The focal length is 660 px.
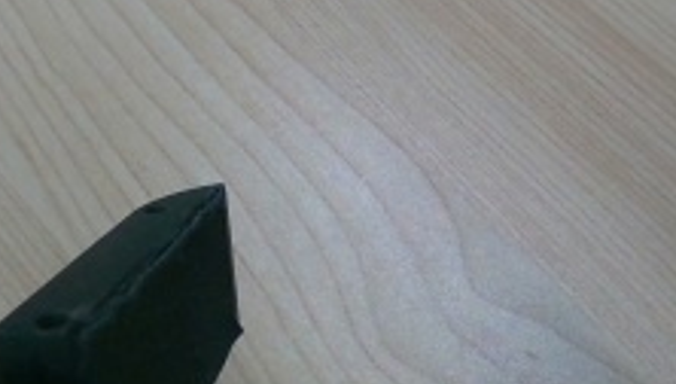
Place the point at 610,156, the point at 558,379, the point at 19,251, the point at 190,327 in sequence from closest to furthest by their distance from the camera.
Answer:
1. the point at 190,327
2. the point at 558,379
3. the point at 610,156
4. the point at 19,251

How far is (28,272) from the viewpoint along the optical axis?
186mm

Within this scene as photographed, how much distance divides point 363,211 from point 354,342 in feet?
0.114

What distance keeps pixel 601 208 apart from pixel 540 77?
4.5cm

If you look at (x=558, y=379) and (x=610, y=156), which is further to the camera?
(x=610, y=156)

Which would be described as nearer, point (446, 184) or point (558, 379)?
point (558, 379)

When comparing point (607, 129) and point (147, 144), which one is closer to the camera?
point (607, 129)

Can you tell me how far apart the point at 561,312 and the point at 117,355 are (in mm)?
110

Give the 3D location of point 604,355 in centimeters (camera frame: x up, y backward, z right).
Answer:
(-3.8, -14.6, 6.1)

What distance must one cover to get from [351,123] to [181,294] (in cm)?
11.1

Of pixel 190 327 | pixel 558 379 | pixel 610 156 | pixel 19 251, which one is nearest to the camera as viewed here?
pixel 190 327

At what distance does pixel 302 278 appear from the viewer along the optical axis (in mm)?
170

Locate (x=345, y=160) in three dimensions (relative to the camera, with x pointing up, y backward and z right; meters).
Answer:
(0.009, -0.184, 0.003)

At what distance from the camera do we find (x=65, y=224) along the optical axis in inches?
7.52

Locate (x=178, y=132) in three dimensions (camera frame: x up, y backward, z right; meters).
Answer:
(0.017, -0.199, -0.044)

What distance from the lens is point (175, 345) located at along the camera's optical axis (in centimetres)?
8.4

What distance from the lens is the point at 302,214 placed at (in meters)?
0.178

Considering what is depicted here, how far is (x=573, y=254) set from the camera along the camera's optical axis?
0.518ft

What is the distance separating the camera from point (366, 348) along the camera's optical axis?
0.518ft

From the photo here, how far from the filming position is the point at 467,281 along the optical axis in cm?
16.1

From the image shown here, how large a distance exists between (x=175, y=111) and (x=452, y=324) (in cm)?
10.3

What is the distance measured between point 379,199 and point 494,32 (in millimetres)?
65

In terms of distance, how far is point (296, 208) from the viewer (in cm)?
18.0
